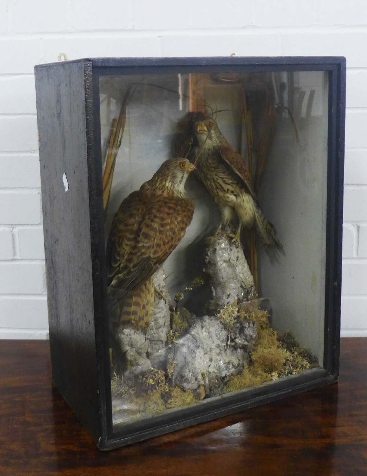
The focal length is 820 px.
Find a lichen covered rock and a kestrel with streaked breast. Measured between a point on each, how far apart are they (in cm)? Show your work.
Lichen covered rock: pixel (209, 354), depth: about 128.1 cm
Kestrel with streaked breast: pixel (224, 176), depth: about 128.7 cm
Gap in the image plane: about 28.0 cm
Depth gap = 128.7 - 128.1 = 0.6 cm
Total distance = sqrt(gap in the image plane^2 + depth gap^2) = sqrt(28.0^2 + 0.6^2) = 28.0 cm
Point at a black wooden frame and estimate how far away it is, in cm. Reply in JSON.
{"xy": [55, 213], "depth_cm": 128.1}
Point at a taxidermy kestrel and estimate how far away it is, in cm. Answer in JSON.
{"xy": [145, 240], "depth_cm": 121.2}
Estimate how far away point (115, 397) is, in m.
1.207
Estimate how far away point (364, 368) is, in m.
1.462
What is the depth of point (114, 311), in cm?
118.5
